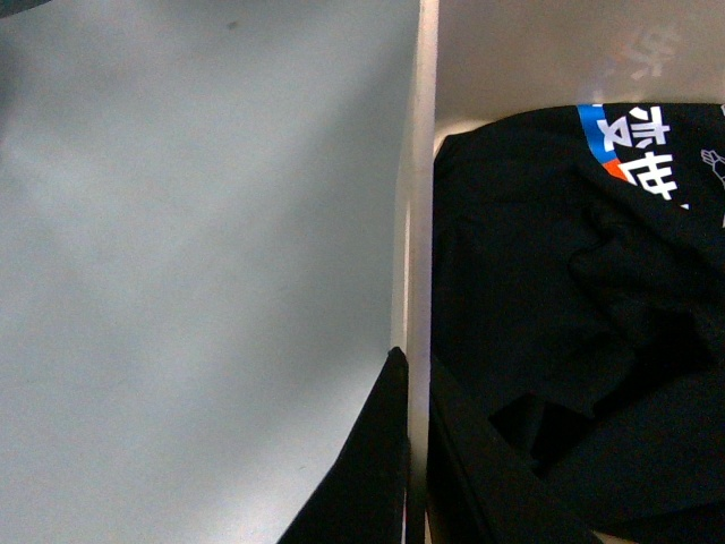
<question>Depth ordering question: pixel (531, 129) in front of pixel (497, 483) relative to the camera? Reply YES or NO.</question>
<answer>NO</answer>
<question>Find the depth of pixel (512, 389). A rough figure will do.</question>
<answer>0.23m</answer>
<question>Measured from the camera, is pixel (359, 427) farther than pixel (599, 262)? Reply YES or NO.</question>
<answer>NO</answer>
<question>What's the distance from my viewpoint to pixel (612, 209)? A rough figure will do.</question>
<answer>0.25m</answer>
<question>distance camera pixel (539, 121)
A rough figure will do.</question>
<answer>0.25m</answer>
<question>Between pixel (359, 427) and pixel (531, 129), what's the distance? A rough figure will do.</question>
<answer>0.23m</answer>
